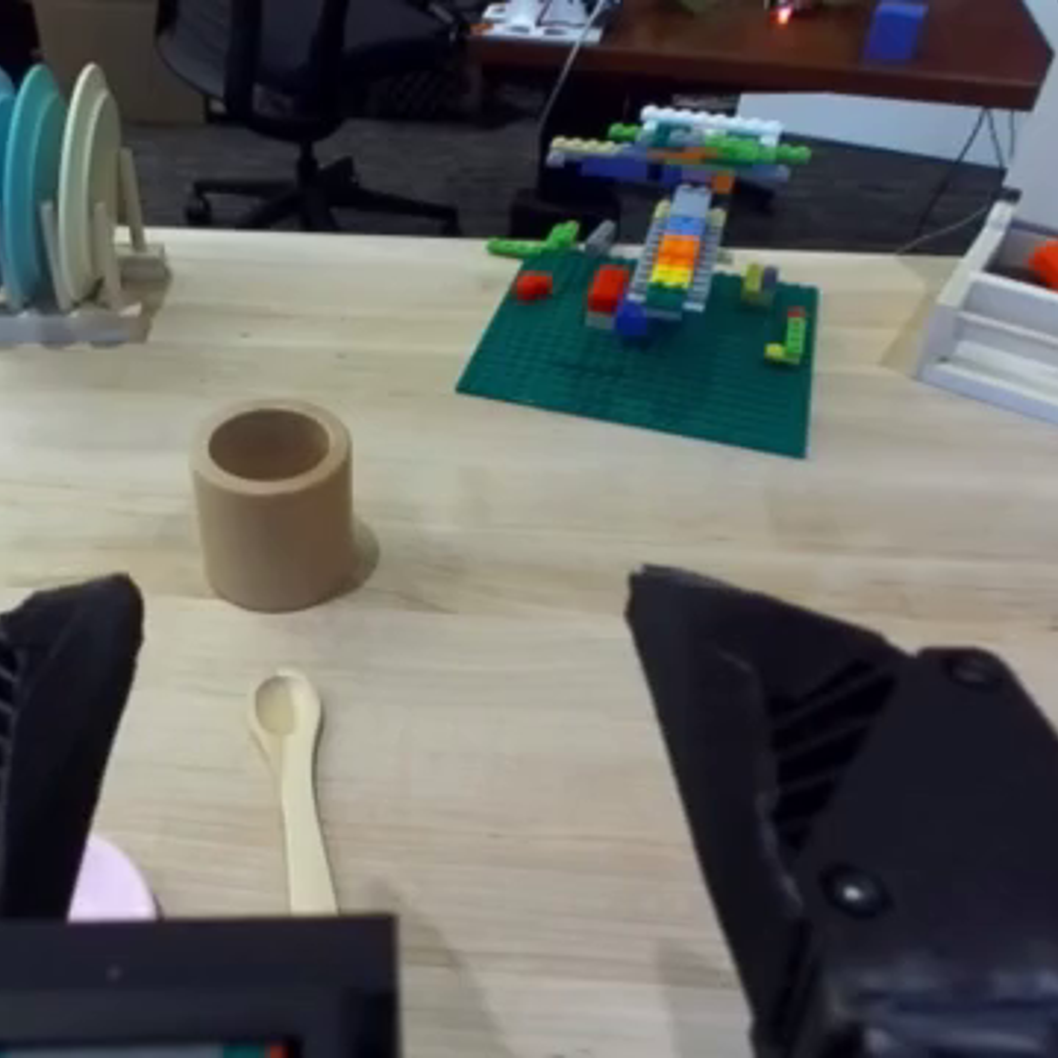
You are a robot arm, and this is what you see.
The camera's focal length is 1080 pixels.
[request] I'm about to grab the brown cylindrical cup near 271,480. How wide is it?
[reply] around 0.054 meters
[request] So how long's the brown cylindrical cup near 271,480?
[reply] around 0.077 meters
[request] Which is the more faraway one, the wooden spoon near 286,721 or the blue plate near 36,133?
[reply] the blue plate
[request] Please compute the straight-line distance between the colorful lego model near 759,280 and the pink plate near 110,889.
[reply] around 0.450 meters
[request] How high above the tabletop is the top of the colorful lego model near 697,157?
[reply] around 0.100 meters
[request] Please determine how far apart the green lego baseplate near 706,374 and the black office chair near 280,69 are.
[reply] around 1.647 meters
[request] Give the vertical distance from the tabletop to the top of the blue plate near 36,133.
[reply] around 0.116 meters
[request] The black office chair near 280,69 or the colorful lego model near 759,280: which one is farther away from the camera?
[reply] the black office chair
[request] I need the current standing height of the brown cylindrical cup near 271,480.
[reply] around 0.058 meters
